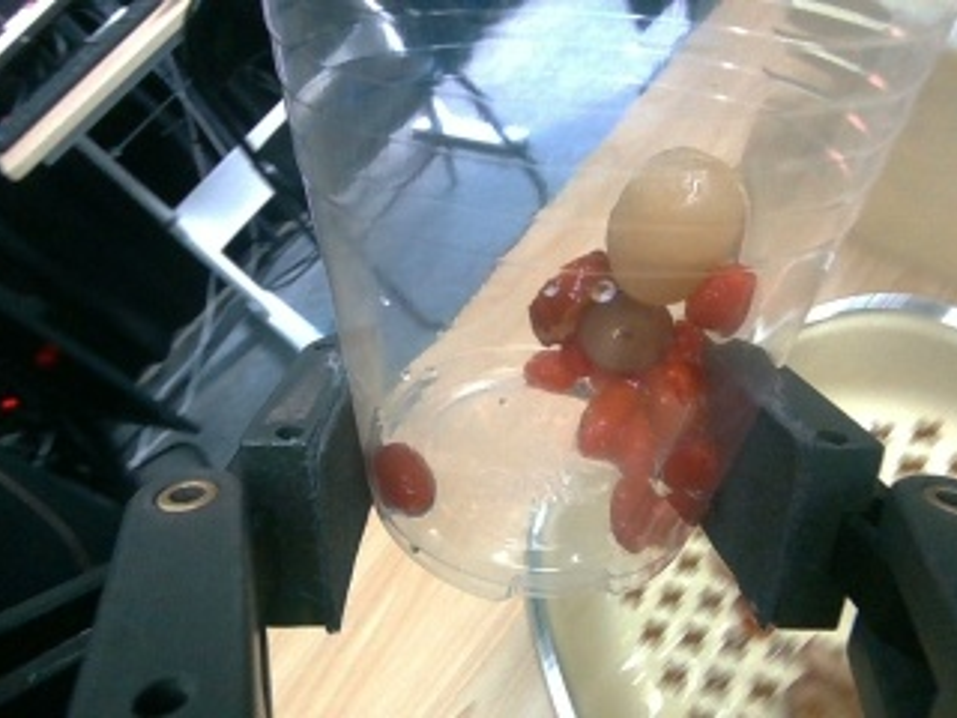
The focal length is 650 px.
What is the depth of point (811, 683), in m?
0.155
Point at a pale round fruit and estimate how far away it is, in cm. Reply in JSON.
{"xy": [677, 225], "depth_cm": 6.2}
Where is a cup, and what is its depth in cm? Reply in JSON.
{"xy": [554, 300], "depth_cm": 6.8}
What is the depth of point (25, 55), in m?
1.345
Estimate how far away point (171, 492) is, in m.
0.071
